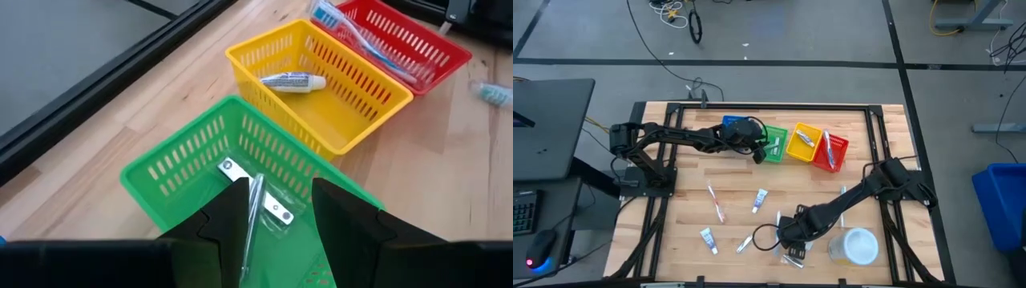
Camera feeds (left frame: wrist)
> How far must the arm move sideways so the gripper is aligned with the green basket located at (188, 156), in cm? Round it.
Should be 7 centimetres left.
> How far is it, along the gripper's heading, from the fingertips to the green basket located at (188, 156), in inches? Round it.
Around 4 inches to go.
